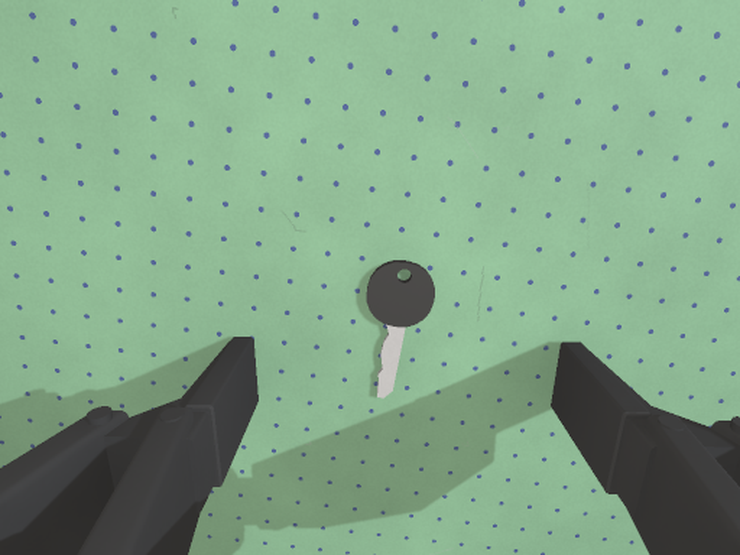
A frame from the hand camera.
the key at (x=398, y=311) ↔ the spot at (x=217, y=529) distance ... 10.3 cm
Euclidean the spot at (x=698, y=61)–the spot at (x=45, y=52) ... 16.2 cm
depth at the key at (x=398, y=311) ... 12.7 cm
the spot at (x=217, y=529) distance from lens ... 15.4 cm
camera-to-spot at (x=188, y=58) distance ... 11.0 cm
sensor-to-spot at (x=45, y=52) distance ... 11.0 cm
